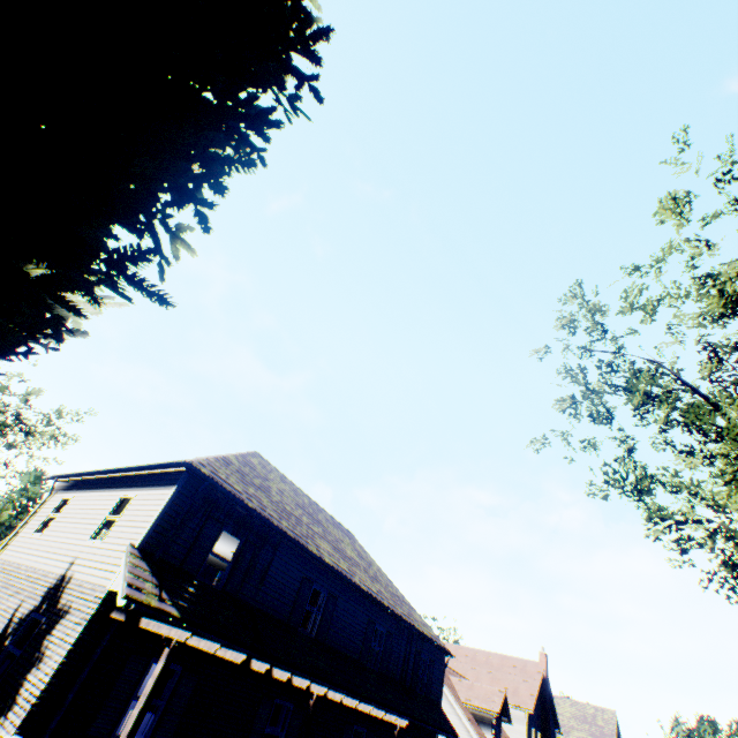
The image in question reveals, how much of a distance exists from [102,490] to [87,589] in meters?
4.88

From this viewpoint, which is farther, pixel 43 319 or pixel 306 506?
pixel 306 506

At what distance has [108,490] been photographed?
13.3 metres

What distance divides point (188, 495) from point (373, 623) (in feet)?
37.3

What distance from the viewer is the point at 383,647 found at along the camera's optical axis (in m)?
17.4

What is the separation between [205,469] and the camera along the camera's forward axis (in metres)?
11.7

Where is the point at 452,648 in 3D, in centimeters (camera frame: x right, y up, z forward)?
(930, -3112, 4106)

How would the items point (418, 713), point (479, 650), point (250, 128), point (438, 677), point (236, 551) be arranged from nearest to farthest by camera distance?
point (250, 128) < point (236, 551) < point (418, 713) < point (438, 677) < point (479, 650)

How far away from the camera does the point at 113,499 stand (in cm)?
1255

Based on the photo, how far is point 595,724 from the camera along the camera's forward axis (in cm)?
4300

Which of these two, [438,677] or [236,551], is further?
[438,677]

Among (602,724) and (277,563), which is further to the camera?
(602,724)

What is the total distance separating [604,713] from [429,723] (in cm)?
4503

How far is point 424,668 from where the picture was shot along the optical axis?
66.3 feet

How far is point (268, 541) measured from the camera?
13250mm

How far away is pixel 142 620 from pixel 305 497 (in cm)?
1313

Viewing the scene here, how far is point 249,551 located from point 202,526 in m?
2.10

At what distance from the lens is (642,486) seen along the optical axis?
14.0m

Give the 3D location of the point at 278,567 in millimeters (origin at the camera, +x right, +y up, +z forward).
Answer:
(-3287, -7223, 13398)

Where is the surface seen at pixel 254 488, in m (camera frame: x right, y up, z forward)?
(-4.50, -4.68, 14.47)

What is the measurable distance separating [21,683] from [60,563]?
11.8 ft

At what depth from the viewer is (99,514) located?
12297 mm

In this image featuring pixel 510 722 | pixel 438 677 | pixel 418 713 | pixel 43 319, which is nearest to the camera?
pixel 43 319
